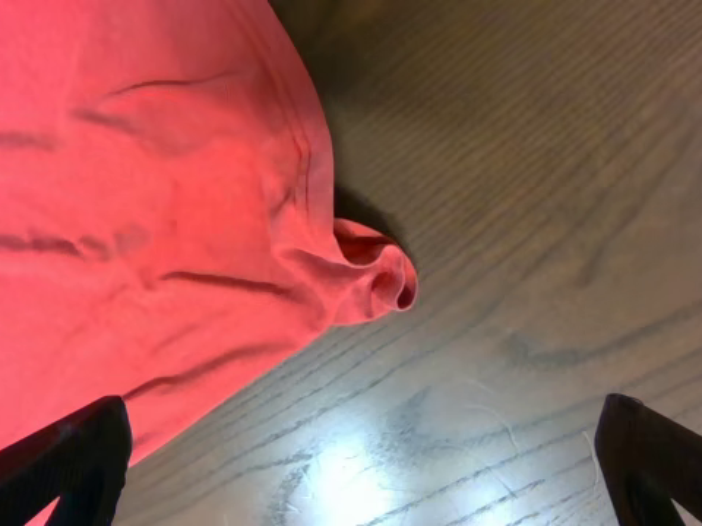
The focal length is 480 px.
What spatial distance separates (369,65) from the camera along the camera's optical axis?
0.243m

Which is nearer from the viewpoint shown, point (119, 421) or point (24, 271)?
point (119, 421)

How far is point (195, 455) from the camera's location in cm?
26.2

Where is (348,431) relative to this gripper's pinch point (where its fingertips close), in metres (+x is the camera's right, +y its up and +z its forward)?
(-0.003, -0.057, 0.163)

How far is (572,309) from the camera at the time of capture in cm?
24.8

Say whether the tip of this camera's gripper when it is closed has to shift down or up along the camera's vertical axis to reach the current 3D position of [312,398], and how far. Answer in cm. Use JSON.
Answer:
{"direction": "down", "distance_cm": 3.9}

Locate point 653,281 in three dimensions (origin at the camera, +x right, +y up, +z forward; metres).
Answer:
(0.159, -0.010, 0.245)

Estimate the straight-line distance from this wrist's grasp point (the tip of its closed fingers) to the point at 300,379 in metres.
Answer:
0.166

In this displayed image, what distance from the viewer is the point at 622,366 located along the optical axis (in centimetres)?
24.9

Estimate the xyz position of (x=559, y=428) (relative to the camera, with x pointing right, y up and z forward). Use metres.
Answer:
(0.113, -0.089, 0.253)

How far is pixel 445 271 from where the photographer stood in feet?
0.816

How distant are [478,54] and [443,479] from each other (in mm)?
226

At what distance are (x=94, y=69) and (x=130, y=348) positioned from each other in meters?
0.147

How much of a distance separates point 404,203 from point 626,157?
0.384ft

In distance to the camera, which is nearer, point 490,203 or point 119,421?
point 119,421

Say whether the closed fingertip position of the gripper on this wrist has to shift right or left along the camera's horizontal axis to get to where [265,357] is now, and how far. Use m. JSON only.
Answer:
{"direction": "left", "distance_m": 0.047}

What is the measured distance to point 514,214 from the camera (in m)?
0.245

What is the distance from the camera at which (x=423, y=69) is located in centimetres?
24.2

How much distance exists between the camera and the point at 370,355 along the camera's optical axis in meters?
0.254

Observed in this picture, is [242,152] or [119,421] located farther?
[242,152]

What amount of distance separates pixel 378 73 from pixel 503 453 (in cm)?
21.3

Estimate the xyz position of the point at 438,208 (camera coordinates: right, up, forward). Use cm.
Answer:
(4.5, 2.9, 24.7)

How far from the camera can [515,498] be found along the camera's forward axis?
257mm

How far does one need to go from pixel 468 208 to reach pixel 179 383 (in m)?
0.180

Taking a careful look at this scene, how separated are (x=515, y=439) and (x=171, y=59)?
10.61 inches
